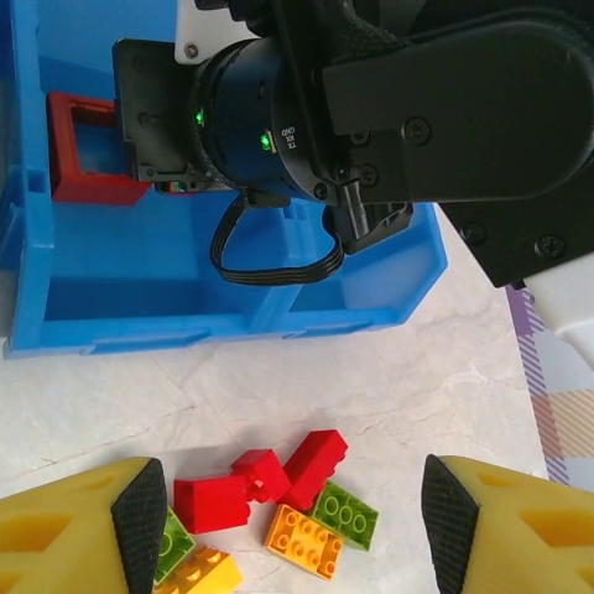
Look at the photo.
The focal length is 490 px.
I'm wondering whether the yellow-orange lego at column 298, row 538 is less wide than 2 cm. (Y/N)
N
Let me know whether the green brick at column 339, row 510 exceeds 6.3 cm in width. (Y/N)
N
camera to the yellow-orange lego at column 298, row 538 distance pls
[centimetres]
Around 35.1 cm.
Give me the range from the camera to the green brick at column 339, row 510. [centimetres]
About 37.6 cm from the camera.
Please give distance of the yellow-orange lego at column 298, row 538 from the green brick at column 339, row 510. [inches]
Roughly 1.6 in.
